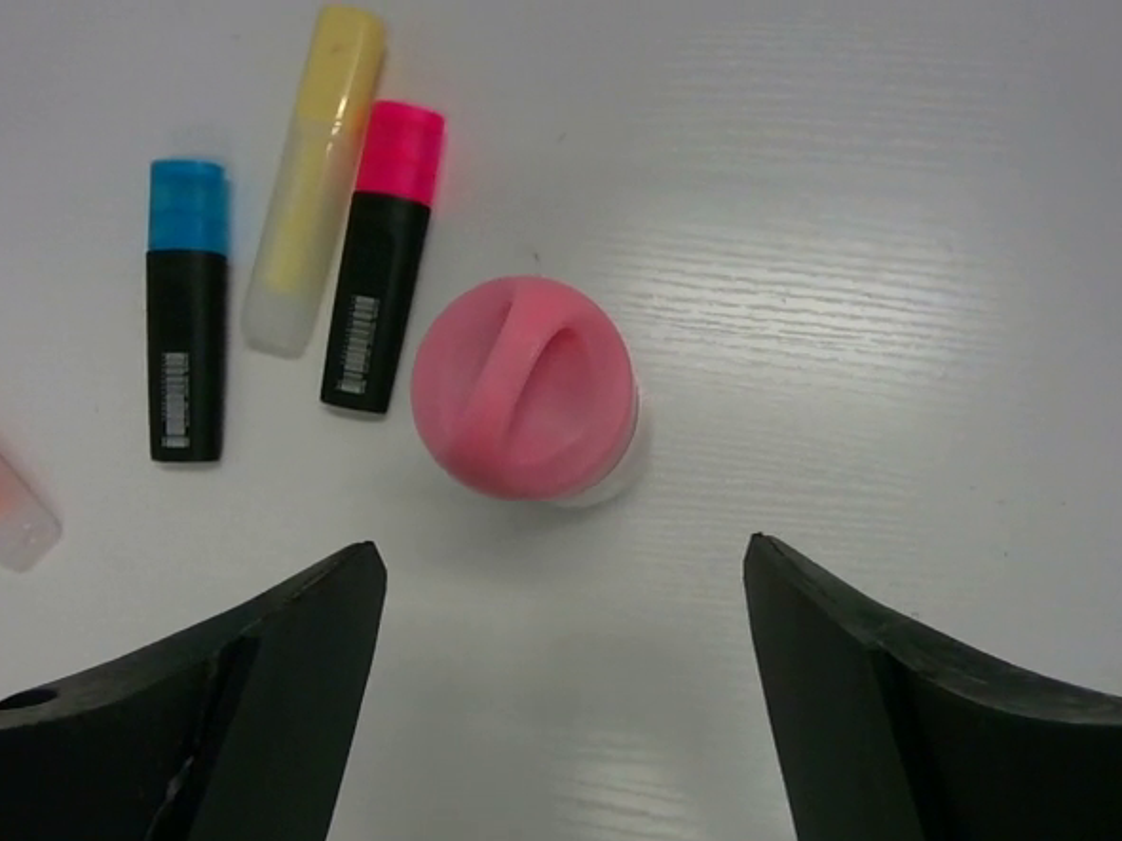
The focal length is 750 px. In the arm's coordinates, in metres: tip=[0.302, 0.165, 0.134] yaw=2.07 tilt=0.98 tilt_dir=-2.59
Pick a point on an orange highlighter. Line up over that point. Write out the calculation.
Orange highlighter: pixel (18, 530)
Going straight down, the gripper lands at: (600, 549)
Error right in the picture ≈ -0.203 m
Error up in the picture ≈ 0.009 m
Picture right, in the arm's axes = (cos(yaw), sin(yaw)) = (cos(2.07), sin(2.07)) = (-0.479, 0.878)
Picture up, in the arm's axes = (-sin(yaw), cos(yaw)) = (-0.878, -0.479)
Move = error right × picture right + error up × picture up = -0.203 × (-0.479, 0.878) + 0.009 × (-0.878, -0.479) = (0.089, -0.183) m
New position = tip + move = (0.302, 0.165) + (0.089, -0.183) = (0.391, -0.018) m
Length of the move = √(0.089² + (-0.183)²) = 0.203 m
Already lined up (within 0.02 m)? 0.203 ≥ 0.02, so no
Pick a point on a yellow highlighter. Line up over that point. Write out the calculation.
Yellow highlighter: pixel (312, 188)
Going straight down, the gripper lands at: (600, 549)
Error right in the picture ≈ -0.095 m
Error up in the picture ≈ 0.123 m
Picture right, in the arm's axes = (cos(yaw), sin(yaw)) = (cos(2.07), sin(2.07)) = (-0.479, 0.878)
Picture up, in the arm's axes = (-sin(yaw), cos(yaw)) = (-0.878, -0.479)
Move = error right × picture right + error up × picture up = -0.095 × (-0.479, 0.878) + 0.123 × (-0.878, -0.479) = (-0.062, -0.142) m
New position = tip + move = (0.302, 0.165) + (-0.062, -0.142) = (0.240, 0.023) m
Length of the move = √((-0.062)² + (-0.142)²) = 0.155 m
Already lined up (within 0.02 m)? 0.155 ≥ 0.02, so no
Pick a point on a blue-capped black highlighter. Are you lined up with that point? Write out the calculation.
Blue-capped black highlighter: pixel (190, 190)
Going straight down, the gripper lands at: (600, 549)
Error right in the picture ≈ -0.137 m
Error up in the picture ≈ 0.125 m
Picture right, in the arm's axes = (cos(yaw), sin(yaw)) = (cos(2.07), sin(2.07)) = (-0.479, 0.878)
Picture up, in the arm's axes = (-sin(yaw), cos(yaw)) = (-0.878, -0.479)
Move = error right × picture right + error up × picture up = -0.137 × (-0.479, 0.878) + 0.125 × (-0.878, -0.479) = (-0.044, -0.180) m
New position = tip + move = (0.302, 0.165) + (-0.044, -0.180) = (0.258, -0.015) m
Length of the move = √((-0.044)² + (-0.180)²) = 0.185 m
Lined up (within 0.02 m)? 0.185 ≥ 0.02, so no
